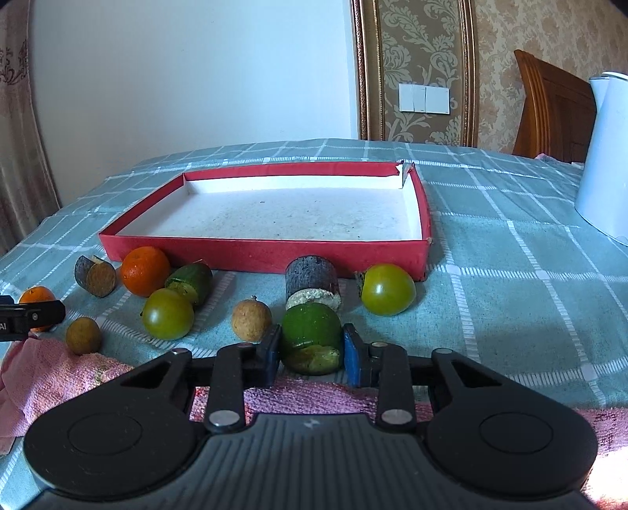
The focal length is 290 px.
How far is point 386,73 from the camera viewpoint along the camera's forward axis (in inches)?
27.65

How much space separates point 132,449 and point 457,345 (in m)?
0.17

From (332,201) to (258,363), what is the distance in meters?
0.26

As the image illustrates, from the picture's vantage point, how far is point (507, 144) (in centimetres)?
86.6

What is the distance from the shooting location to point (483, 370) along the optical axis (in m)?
0.07

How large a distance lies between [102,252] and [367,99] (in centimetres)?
76.1

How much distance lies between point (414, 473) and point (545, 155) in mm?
1118

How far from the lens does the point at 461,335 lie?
0.16 meters

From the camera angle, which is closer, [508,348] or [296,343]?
[296,343]

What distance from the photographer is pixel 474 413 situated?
0.172 ft

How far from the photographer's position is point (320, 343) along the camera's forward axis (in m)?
0.12

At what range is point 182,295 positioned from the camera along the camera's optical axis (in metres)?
0.18

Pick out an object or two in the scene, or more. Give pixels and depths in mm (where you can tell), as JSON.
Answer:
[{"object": "orange", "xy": [144, 270], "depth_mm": 201}, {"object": "empty red tray", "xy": [267, 251], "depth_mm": 212}, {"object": "green tomato", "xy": [387, 288], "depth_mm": 169}, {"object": "brown longan", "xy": [251, 319], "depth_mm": 162}, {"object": "pink towel", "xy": [59, 372]}, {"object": "dark cut chunk", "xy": [311, 284], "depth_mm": 166}]

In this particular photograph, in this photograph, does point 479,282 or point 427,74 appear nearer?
point 479,282

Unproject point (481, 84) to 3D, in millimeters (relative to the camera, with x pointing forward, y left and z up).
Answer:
(751, -591, 613)

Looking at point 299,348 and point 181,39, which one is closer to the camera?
point 299,348

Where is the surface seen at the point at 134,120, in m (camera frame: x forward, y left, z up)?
(0.785, 0.603, 0.483)

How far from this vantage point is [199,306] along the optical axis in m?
0.20
